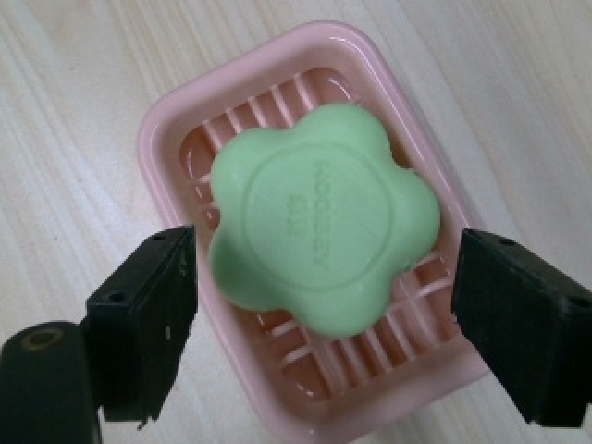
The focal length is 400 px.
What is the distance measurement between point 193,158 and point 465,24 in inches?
4.58

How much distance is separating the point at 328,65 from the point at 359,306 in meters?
0.078

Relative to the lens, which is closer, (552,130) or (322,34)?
(322,34)

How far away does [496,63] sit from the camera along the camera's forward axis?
0.155 m

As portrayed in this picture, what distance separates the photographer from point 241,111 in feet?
0.461

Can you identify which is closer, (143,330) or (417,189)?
(143,330)

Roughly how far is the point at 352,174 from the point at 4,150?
0.151 metres

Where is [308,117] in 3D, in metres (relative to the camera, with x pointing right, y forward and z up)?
(0.003, 0.110, 0.028)

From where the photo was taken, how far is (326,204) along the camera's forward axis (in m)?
0.104

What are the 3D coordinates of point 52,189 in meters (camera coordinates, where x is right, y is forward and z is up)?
(-0.100, 0.163, 0.013)

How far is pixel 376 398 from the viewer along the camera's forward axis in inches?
4.82

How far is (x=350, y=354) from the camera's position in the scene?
13.6 cm

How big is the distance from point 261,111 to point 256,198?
0.047 metres

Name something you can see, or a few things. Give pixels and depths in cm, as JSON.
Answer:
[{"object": "pink dish", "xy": [172, 119], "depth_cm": 12.9}]

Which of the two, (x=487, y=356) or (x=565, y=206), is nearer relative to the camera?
(x=487, y=356)

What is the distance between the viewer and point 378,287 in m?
0.104

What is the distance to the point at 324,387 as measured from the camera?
0.442 ft

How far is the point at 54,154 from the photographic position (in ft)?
0.536
